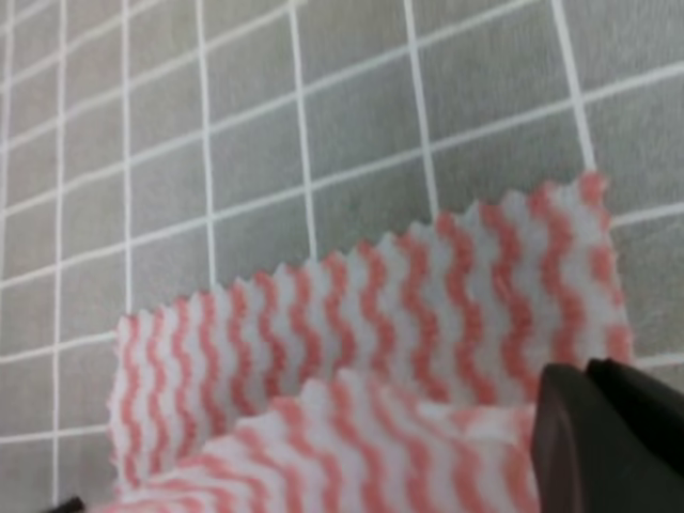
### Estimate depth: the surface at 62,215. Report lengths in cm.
31.8 cm

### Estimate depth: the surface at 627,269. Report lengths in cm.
17.6 cm

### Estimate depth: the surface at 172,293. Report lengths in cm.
26.9 cm

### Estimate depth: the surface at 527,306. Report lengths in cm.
18.8 cm

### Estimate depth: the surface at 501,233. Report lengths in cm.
19.6 cm

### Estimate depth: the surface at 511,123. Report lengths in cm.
20.2 cm

